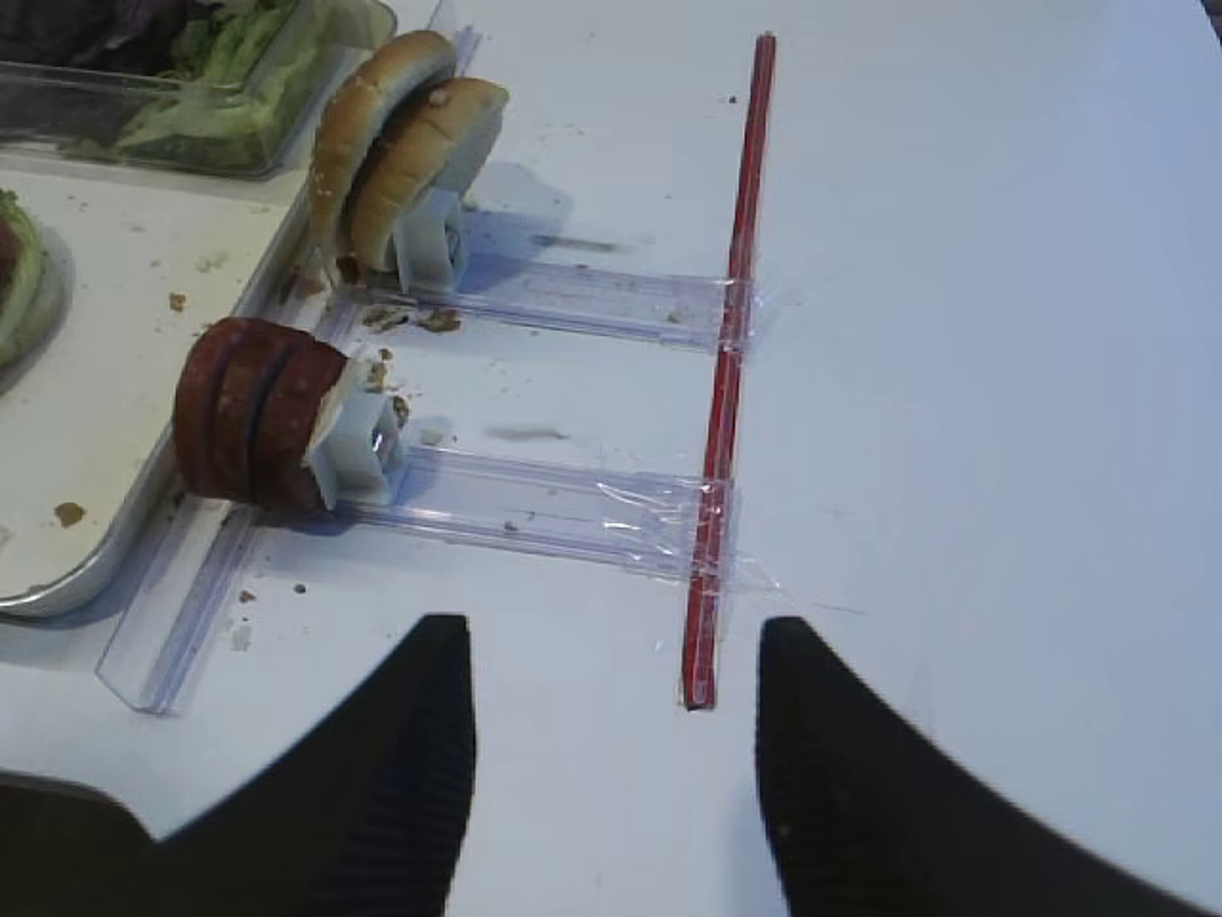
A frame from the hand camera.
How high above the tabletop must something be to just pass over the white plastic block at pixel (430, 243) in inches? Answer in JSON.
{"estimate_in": 2.1}
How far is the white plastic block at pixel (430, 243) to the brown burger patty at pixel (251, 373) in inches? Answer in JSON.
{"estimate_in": 4.2}
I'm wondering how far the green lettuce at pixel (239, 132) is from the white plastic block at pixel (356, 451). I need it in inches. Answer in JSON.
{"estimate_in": 8.0}
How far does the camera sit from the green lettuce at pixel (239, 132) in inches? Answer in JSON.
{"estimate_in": 16.8}
